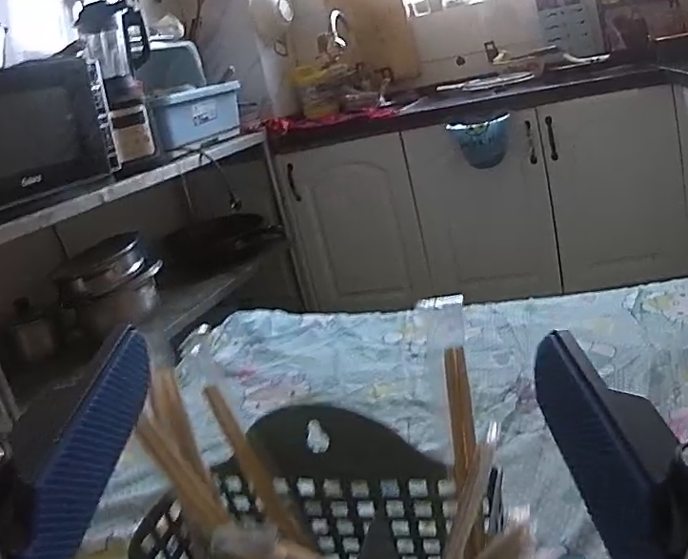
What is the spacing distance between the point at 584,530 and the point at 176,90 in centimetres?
151.9

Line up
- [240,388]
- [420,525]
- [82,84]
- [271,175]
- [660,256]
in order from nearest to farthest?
[420,525]
[240,388]
[82,84]
[660,256]
[271,175]

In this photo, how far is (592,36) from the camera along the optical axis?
5.933 feet

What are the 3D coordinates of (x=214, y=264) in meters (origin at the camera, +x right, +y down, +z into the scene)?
(-0.379, -0.039, 1.697)

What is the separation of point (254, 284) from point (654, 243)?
3.996 ft

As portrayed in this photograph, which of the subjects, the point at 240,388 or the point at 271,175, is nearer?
the point at 240,388

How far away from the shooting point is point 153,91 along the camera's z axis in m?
1.552

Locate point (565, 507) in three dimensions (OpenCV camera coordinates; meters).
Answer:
(0.148, 0.160, 0.359)

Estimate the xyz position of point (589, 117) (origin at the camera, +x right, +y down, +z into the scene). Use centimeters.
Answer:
(68.3, -42.8, 147.6)

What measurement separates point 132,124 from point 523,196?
3.543ft

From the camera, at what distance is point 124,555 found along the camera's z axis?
1.312 ft

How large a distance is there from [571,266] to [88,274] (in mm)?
1319

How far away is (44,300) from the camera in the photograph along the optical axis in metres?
1.276

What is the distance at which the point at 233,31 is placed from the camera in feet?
6.415

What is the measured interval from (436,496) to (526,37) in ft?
6.607

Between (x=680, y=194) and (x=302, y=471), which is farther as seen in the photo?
(x=680, y=194)

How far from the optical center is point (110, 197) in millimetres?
1155

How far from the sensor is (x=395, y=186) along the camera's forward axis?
5.699ft

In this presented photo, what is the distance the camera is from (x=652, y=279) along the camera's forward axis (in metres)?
1.600

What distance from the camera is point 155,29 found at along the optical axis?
1703mm

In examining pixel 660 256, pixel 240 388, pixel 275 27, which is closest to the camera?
pixel 240 388

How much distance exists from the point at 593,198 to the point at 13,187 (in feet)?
4.773
